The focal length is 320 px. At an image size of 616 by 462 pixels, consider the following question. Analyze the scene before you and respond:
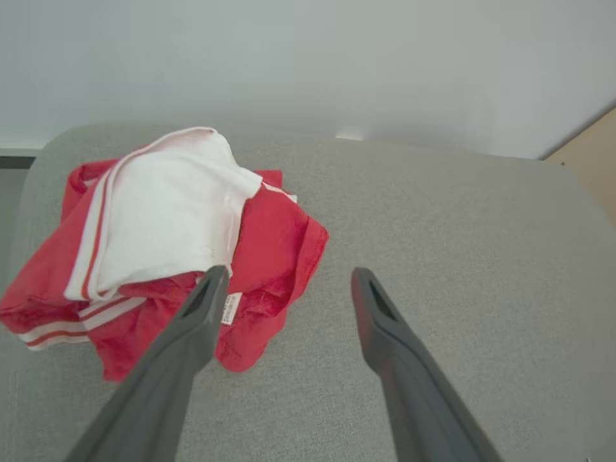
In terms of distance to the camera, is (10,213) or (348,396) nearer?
(348,396)

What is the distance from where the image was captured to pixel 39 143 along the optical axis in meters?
0.58

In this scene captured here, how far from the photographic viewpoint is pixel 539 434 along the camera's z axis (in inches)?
11.43

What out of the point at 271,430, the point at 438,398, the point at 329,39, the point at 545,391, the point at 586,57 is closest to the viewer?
the point at 438,398

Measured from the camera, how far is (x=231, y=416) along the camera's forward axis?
0.762 ft

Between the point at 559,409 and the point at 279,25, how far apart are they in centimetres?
61.2

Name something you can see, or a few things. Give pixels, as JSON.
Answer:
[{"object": "clothing", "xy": [166, 243]}]

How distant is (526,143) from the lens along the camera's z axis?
81.9cm

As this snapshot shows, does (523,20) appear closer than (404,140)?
Yes

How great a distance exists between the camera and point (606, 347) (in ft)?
1.23

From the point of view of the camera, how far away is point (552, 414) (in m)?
0.30

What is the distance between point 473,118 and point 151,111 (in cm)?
66.9

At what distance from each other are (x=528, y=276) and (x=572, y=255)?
0.12m

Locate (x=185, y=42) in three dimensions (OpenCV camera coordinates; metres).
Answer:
(-0.189, -0.290, 0.489)

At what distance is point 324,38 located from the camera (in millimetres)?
522

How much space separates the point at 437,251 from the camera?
14.91 inches

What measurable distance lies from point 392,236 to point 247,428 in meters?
0.25

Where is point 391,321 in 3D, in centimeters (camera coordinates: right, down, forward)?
(2.3, 2.5, 8.5)
